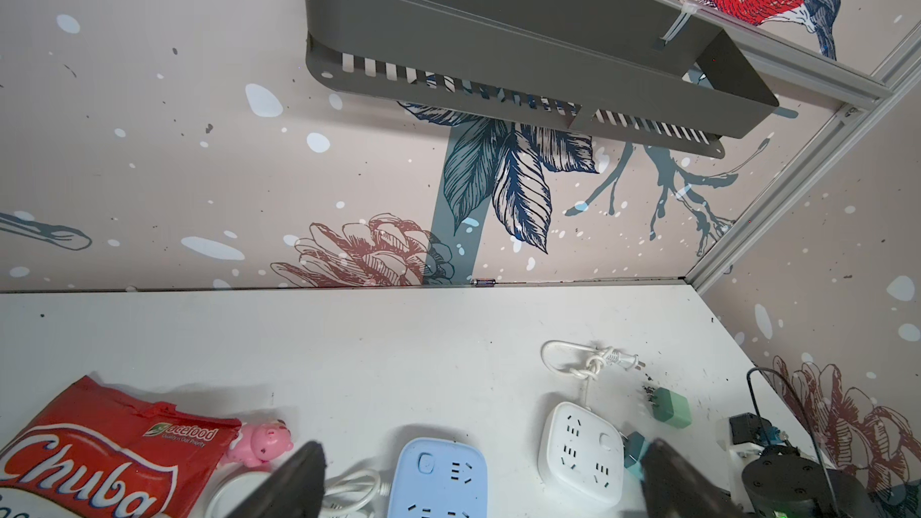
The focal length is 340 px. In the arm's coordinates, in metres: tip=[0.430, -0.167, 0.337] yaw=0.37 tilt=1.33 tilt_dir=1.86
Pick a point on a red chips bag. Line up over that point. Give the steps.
Red chips bag: at (101, 470)
Spot straight below the gripper: below the image
Gap right in the image ≈ -0.241 m
Gap up in the image ≈ 0.071 m
Image right, in the arm's axes = (cos(yaw), sin(yaw)) = (cos(0.37), sin(0.37)) = (0.932, 0.362)
Image up, in the arm's axes = (-sin(yaw), cos(yaw)) = (-0.362, 0.932)
Move = gap right · image right + gap up · image up = -0.241 · (0.932, 0.362) + 0.071 · (-0.362, 0.932) = (-0.250, -0.021) m
Goal = tip + move = (0.430, -0.167) + (-0.250, -0.021) = (0.180, -0.188) m
Length of the move = √((-0.250)² + (-0.021)²) = 0.251 m
Lined up to begin with (within 0.02 m)? 0.251 ≥ 0.02, so no
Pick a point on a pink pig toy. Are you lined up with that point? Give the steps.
Pink pig toy: at (259, 441)
Spot straight below the gripper: below the image
Gap right in the image ≈ -0.136 m
Gap up in the image ≈ 0.105 m
Image right, in the arm's axes = (cos(yaw), sin(yaw)) = (cos(0.37), sin(0.37)) = (0.932, 0.362)
Image up, in the arm's axes = (-sin(yaw), cos(yaw)) = (-0.362, 0.932)
Move = gap right · image right + gap up · image up = -0.136 · (0.932, 0.362) + 0.105 · (-0.362, 0.932) = (-0.165, 0.049) m
Goal = tip + move = (0.430, -0.167) + (-0.165, 0.049) = (0.265, -0.118) m
Length of the move = √((-0.165)² + 0.049²) = 0.172 m
Lined up (within 0.02 m)? 0.172 ≥ 0.02, so no
